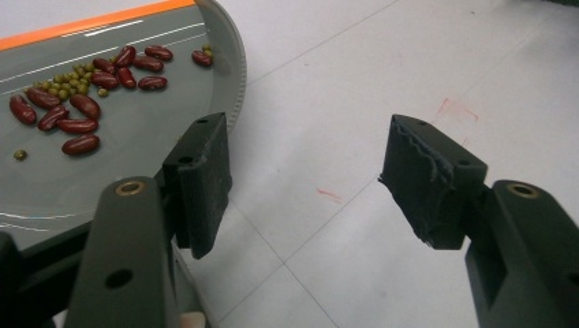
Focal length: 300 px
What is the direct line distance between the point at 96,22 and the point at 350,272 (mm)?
Around 208 millimeters.

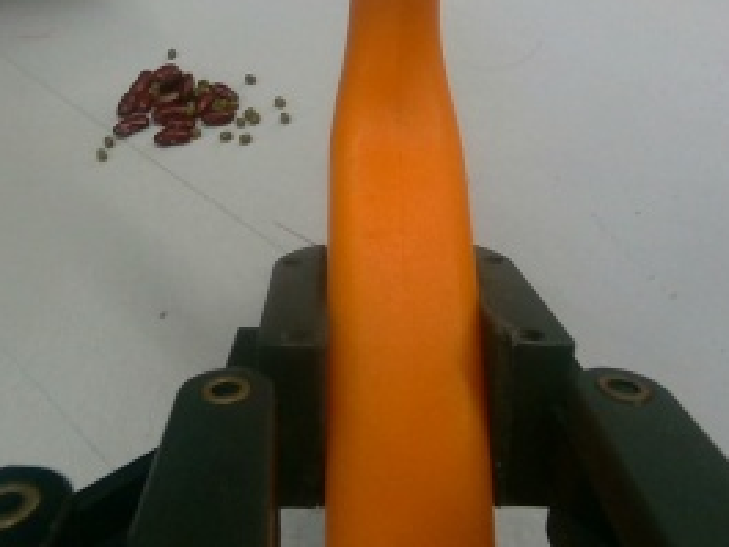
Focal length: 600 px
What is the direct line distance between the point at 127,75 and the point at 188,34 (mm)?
Around 42 millimeters.

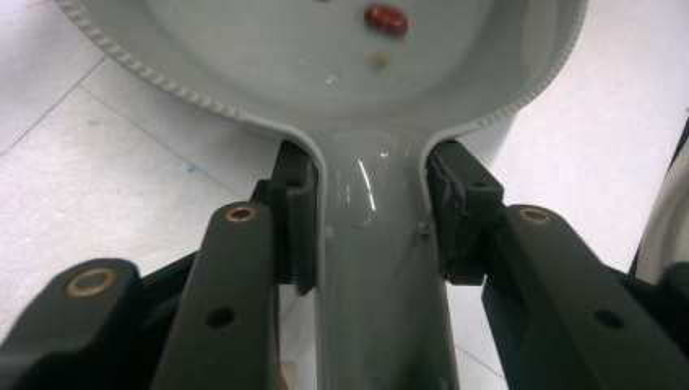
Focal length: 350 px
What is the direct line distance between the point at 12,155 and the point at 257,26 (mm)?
Around 81 millimeters.

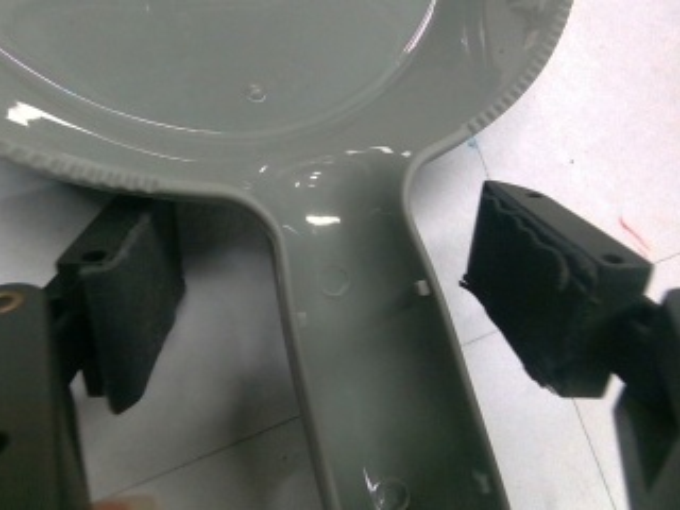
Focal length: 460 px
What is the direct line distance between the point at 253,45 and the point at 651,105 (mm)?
Around 128 millimeters.

